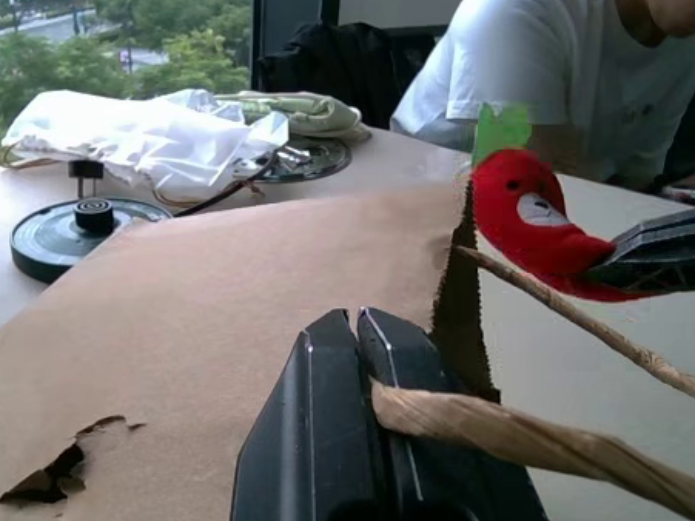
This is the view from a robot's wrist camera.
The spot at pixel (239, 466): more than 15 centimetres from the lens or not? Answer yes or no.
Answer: no
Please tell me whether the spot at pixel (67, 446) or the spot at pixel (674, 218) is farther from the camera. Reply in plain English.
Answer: As for the spot at pixel (67, 446) and the spot at pixel (674, 218), the farther away is the spot at pixel (674, 218).
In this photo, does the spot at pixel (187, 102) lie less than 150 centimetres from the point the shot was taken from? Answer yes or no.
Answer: yes
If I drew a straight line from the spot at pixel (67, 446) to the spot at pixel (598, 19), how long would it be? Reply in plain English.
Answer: Measured point to point, the spot at pixel (67, 446) and the spot at pixel (598, 19) are 94.5 centimetres apart.
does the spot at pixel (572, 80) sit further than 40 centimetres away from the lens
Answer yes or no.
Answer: yes
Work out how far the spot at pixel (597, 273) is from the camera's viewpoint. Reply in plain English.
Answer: The range from the camera to the spot at pixel (597, 273) is 23.0 centimetres.
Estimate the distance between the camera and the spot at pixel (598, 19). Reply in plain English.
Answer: From the viewpoint of this photo, the spot at pixel (598, 19) is 88.6 centimetres away.
